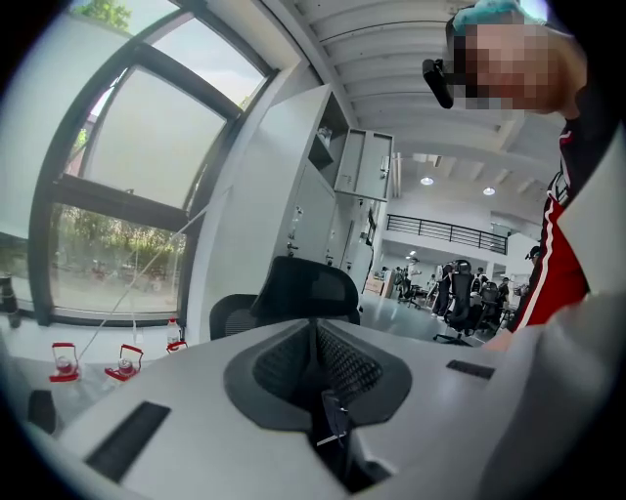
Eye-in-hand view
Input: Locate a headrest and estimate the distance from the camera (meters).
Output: (303, 288), 0.425 m
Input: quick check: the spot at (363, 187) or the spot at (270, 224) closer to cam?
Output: the spot at (270, 224)
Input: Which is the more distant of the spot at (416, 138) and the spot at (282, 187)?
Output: the spot at (416, 138)
